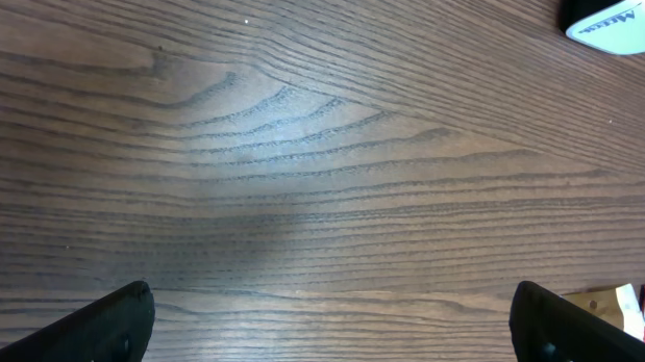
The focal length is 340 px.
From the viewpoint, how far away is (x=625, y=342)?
2.38 inches

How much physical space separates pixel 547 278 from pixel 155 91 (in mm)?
334

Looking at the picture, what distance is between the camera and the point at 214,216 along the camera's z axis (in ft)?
0.608

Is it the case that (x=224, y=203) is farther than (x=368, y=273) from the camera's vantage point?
No

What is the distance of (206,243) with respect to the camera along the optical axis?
18.6 cm

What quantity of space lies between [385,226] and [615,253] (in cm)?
26.7

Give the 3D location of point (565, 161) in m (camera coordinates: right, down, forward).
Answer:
(0.205, -0.016, 0.281)

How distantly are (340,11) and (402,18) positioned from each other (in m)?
0.042

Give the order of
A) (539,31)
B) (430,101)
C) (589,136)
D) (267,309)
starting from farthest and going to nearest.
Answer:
(589,136), (539,31), (430,101), (267,309)

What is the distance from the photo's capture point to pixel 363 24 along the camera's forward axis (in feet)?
0.658

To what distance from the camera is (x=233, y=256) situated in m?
0.192

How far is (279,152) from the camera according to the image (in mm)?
193

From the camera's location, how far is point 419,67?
21.8 cm

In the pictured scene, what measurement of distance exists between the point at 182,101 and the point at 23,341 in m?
0.129

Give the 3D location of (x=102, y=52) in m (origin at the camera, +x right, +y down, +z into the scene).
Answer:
(-0.102, -0.060, 0.157)

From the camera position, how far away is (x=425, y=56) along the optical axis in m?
0.219

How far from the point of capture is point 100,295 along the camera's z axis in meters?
0.171

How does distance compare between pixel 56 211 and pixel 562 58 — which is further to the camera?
pixel 562 58

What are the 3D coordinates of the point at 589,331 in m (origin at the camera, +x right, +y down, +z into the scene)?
(0.052, 0.030, 0.065)

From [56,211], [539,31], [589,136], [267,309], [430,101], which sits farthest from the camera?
[589,136]

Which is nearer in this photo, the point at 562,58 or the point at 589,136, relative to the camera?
the point at 562,58

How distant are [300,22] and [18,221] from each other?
169mm

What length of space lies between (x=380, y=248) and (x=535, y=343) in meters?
0.150
